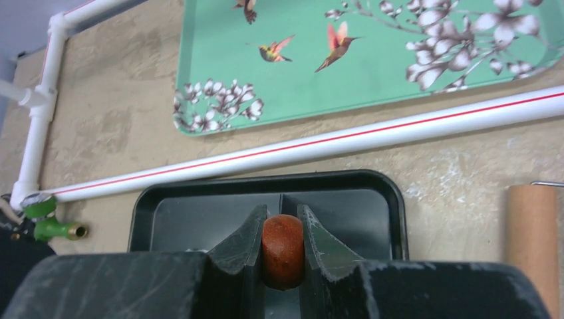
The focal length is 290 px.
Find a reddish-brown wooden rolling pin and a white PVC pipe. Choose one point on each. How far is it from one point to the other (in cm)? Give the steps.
Reddish-brown wooden rolling pin: pixel (533, 199), depth ~ 22.5 cm
White PVC pipe: pixel (539, 104), depth ~ 24.0 cm
Gap across the image ~ 8.0 cm
Depth gap = 24.0 - 22.5 = 1.5 cm
Distance = sqrt(gap across the image**2 + depth gap**2) = sqrt(8.0**2 + 1.5**2) = 8.1 cm
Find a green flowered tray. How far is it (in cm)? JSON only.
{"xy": [286, 60], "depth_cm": 37.6}
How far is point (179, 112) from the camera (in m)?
0.413
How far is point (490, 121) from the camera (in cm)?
25.6
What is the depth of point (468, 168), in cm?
27.2
